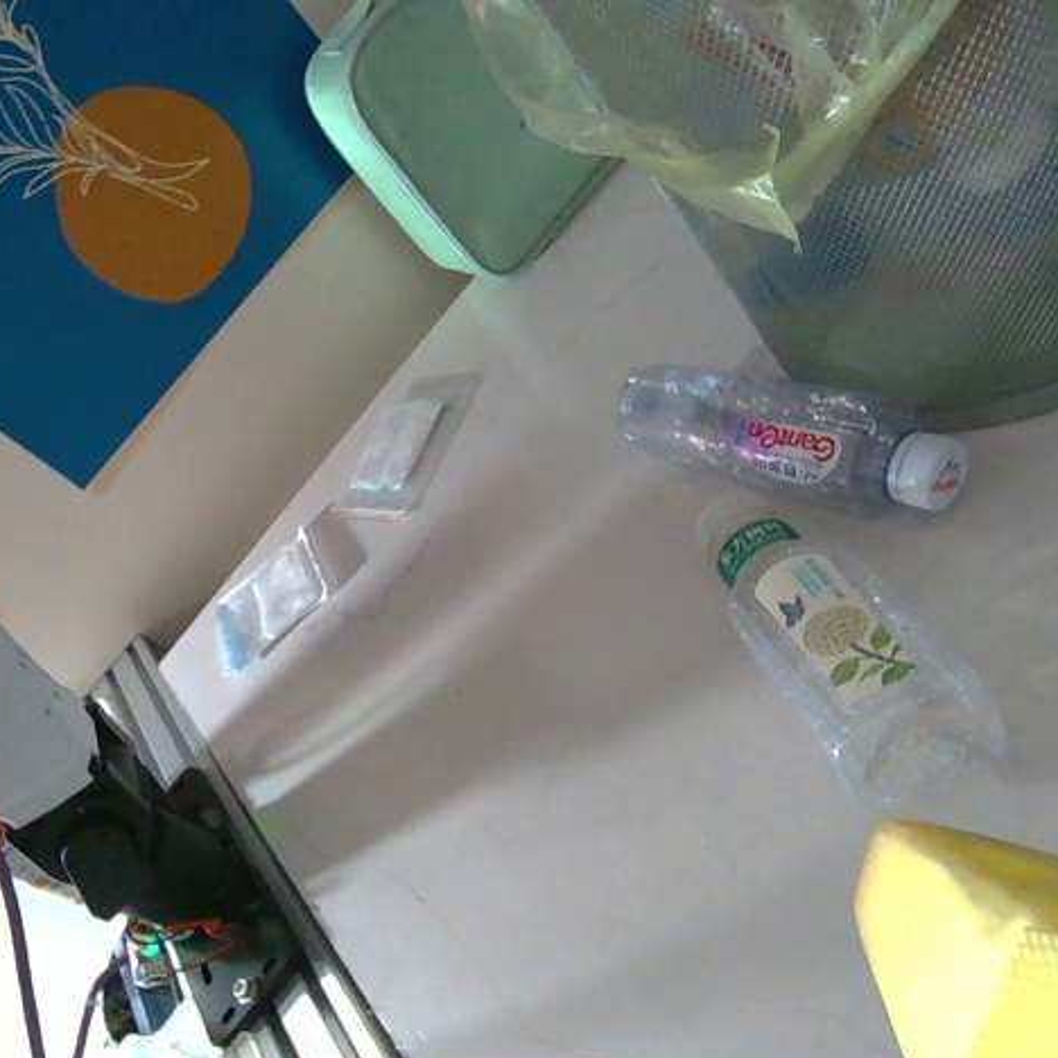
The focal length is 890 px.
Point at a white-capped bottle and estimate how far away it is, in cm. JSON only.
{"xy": [900, 713], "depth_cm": 30.4}
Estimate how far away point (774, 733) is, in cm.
38.9
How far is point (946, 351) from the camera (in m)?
0.385
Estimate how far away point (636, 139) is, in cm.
33.6
